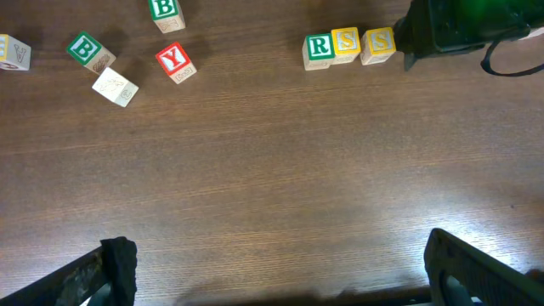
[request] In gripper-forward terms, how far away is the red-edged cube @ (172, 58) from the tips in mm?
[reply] 252
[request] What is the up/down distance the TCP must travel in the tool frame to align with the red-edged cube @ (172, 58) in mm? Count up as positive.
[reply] +33
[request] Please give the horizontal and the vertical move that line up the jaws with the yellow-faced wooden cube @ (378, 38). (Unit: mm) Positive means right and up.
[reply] (+120, +52)
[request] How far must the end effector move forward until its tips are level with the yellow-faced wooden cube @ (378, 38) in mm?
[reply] 268
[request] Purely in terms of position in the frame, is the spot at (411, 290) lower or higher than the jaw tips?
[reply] lower
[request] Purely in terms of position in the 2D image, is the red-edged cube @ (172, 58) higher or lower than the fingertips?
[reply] higher
